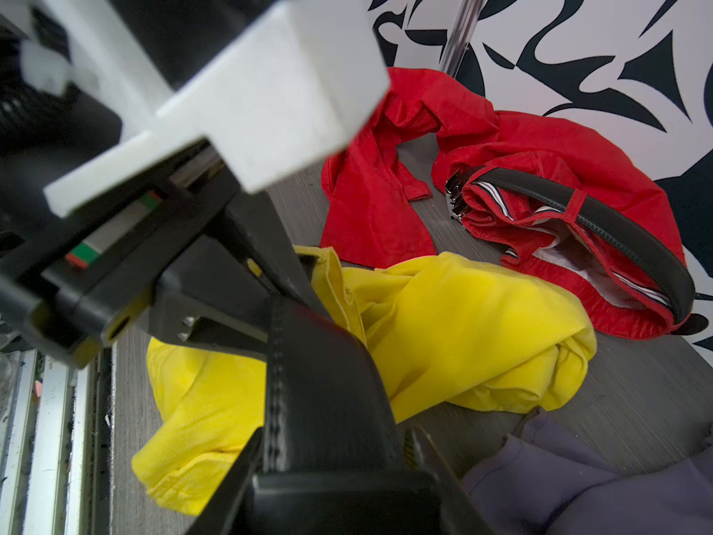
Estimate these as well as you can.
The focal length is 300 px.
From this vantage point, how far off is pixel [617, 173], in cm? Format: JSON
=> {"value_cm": 39.8}
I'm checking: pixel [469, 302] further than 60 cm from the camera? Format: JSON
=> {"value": false}
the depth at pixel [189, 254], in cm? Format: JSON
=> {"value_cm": 9.7}
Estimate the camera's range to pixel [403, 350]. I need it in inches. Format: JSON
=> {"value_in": 11.0}
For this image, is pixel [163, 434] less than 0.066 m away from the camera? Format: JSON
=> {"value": false}
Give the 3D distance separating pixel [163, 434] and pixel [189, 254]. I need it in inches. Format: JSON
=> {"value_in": 4.7}
